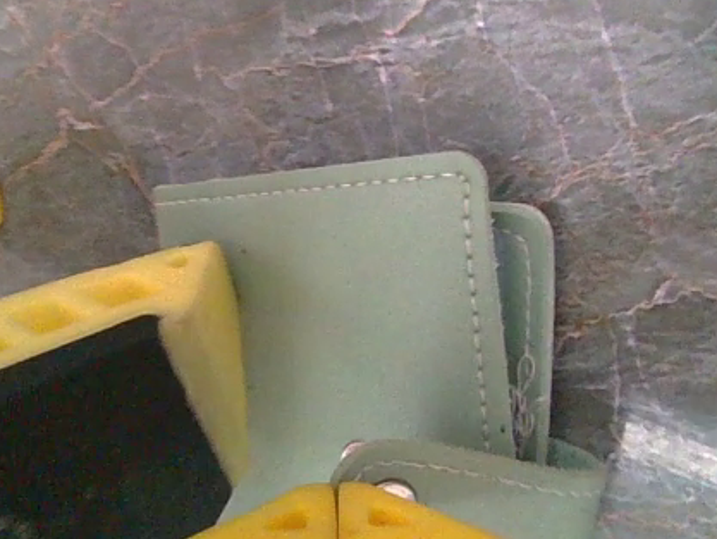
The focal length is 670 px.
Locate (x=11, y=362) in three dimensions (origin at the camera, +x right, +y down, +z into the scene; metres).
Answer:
(-0.041, 0.011, 0.078)

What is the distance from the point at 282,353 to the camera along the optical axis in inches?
5.05

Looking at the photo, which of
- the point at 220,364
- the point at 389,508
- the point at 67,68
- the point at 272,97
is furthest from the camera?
the point at 67,68

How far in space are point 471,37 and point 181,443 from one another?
0.076 meters

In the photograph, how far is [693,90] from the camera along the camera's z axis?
0.303 ft

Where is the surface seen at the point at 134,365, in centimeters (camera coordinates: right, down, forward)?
(-2.9, 1.2, 8.6)

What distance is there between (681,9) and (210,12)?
8.3 cm

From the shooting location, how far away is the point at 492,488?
10.2 centimetres

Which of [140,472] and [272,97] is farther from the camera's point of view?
[272,97]

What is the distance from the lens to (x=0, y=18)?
161 mm

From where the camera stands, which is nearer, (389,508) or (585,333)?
(389,508)

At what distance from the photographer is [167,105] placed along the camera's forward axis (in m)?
0.141

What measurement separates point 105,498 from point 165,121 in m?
0.084

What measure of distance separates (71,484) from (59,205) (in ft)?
0.348

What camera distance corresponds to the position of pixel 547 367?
111 mm

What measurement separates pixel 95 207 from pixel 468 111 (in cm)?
9.8

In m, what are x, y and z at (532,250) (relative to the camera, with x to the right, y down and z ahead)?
(0.028, -0.003, 0.108)

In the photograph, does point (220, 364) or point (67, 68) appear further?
point (67, 68)

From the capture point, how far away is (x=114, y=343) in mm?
85

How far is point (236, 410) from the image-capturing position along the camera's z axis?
108 millimetres

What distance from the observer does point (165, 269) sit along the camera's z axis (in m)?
0.109

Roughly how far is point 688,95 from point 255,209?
7.4cm

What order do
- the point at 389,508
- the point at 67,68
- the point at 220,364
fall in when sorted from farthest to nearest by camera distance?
the point at 67,68 → the point at 220,364 → the point at 389,508
